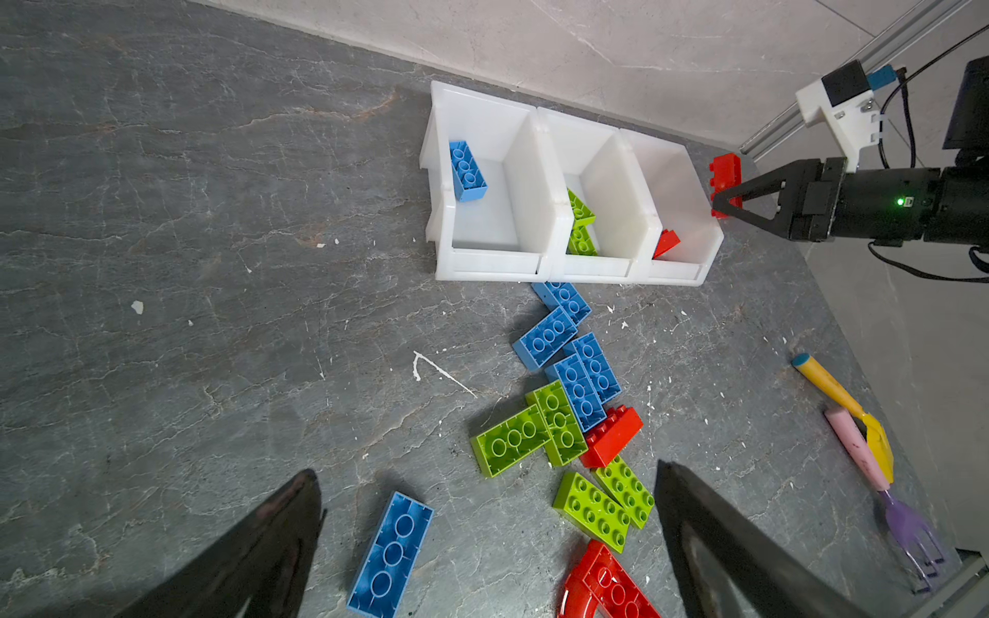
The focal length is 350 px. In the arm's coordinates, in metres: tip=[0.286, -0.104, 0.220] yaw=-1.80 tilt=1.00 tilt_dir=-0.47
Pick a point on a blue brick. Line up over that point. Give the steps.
Blue brick: pixel (376, 593)
Going straight down, the gripper lands at: (398, 493)
Gap right in the picture ≈ -0.008 m
Gap up in the picture ≈ -0.053 m
Picture right, in the arm's axes = (cos(yaw), sin(yaw)) = (cos(-1.80), sin(-1.80)) = (-0.227, -0.974)
Picture up, in the arm's axes = (-sin(yaw), cos(yaw)) = (0.974, -0.227)
Move = gap right × picture right + gap up × picture up = -0.008 × (-0.227, -0.974) + (-0.053) × (0.974, -0.227) = (-0.050, 0.020) m
Target = tip + move = (0.286, -0.104) + (-0.050, 0.020) = (0.236, -0.084) m
Length of the move = √((-0.050)² + 0.020²) = 0.054 m
Lined up to begin with (within 0.02 m)? 0.054 ≥ 0.02, so no
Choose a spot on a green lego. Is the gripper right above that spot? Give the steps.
Green lego: pixel (595, 513)
Going straight down, the gripper lands at: (398, 493)
Gap right in the picture ≈ 0.169 m
Gap up in the picture ≈ -0.015 m
Picture right, in the arm's axes = (cos(yaw), sin(yaw)) = (cos(-1.80), sin(-1.80)) = (-0.227, -0.974)
Picture up, in the arm's axes = (-sin(yaw), cos(yaw)) = (0.974, -0.227)
Move = gap right × picture right + gap up × picture up = 0.169 × (-0.227, -0.974) + (-0.015) × (0.974, -0.227) = (-0.053, -0.161) m
Target = tip + move = (0.286, -0.104) + (-0.053, -0.161) = (0.233, -0.265) m
Length of the move = √((-0.053)² + (-0.161)²) = 0.169 m
Lined up (within 0.02 m)? 0.169 ≥ 0.02, so no
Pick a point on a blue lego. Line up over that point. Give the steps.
Blue lego: pixel (585, 346)
Going straight down, the gripper lands at: (398, 493)
Gap right in the picture ≈ 0.174 m
Gap up in the picture ≈ 0.126 m
Picture right, in the arm's axes = (cos(yaw), sin(yaw)) = (cos(-1.80), sin(-1.80)) = (-0.227, -0.974)
Picture up, in the arm's axes = (-sin(yaw), cos(yaw)) = (0.974, -0.227)
Move = gap right × picture right + gap up × picture up = 0.174 × (-0.227, -0.974) + 0.126 × (0.974, -0.227) = (0.083, -0.198) m
Target = tip + move = (0.286, -0.104) + (0.083, -0.198) = (0.369, -0.302) m
Length of the move = √(0.083² + (-0.198)²) = 0.215 m
Lined up to begin with (within 0.02 m)? 0.215 ≥ 0.02, so no
